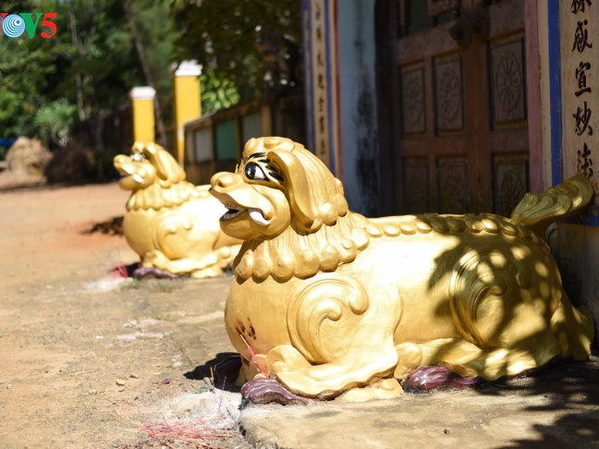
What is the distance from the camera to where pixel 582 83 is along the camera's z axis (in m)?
4.66

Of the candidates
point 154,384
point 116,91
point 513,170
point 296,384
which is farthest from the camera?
point 116,91

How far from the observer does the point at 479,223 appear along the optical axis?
4.38 metres

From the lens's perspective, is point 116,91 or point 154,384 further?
point 116,91

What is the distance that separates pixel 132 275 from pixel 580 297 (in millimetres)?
5347

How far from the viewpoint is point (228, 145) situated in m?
13.5

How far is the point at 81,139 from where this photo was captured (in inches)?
1158

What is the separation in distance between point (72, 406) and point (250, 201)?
5.07 feet

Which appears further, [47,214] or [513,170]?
[47,214]

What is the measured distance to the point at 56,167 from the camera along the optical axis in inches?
1075

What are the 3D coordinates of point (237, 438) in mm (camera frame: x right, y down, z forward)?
(-278, 952, 3689)

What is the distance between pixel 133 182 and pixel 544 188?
14.5ft

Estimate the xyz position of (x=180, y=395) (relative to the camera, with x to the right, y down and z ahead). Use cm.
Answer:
(-65, 93, 452)

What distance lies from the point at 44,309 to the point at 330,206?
4112 mm

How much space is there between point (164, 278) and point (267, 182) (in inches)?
171

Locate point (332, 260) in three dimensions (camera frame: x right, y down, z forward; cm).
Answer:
(16, 18, 405)

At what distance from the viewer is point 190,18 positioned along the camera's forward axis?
1213cm

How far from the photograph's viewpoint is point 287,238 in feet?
13.5

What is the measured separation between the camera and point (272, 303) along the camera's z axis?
404cm

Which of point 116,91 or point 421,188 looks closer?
point 421,188

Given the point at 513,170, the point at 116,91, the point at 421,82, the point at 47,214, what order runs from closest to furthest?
the point at 513,170
the point at 421,82
the point at 47,214
the point at 116,91

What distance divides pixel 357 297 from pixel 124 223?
5.02 m

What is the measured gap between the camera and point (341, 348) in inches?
157
